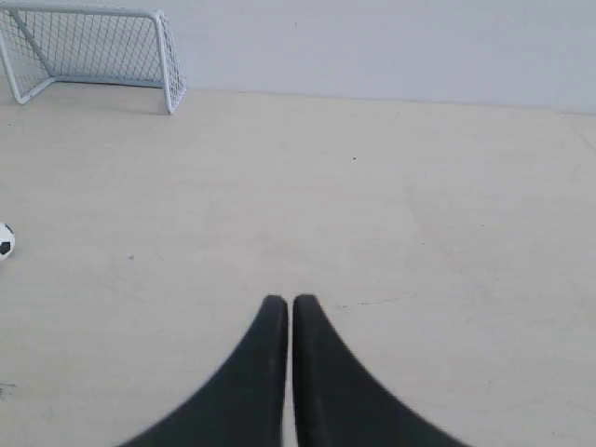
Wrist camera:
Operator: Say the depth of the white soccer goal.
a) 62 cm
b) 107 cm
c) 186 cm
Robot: a)
